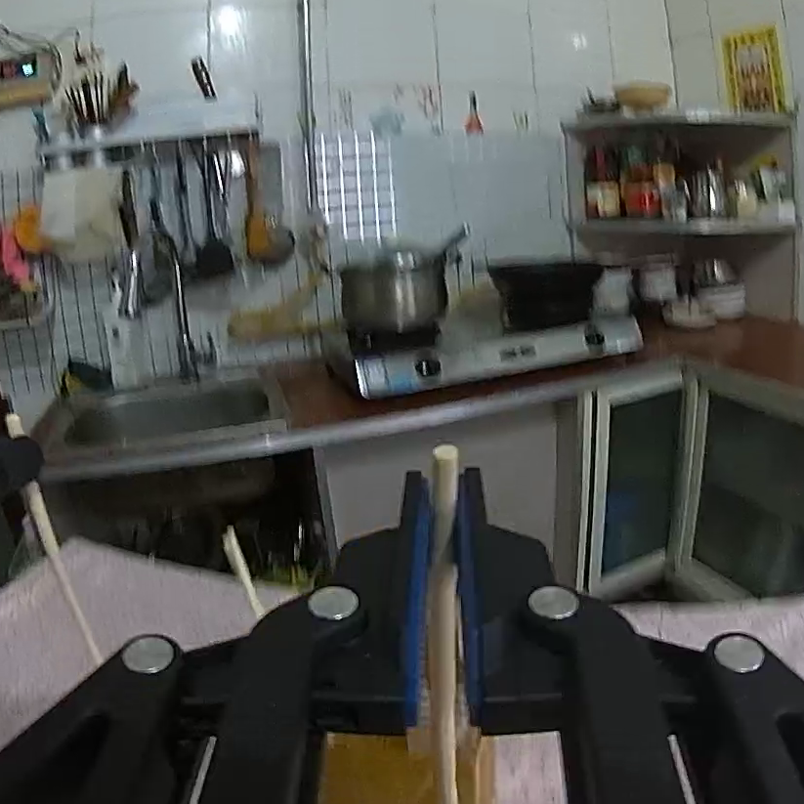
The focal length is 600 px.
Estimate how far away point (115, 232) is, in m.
1.333
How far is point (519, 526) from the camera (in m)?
1.415
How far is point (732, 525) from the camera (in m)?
1.380
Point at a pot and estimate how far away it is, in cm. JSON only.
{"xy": [396, 284], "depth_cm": 132.0}
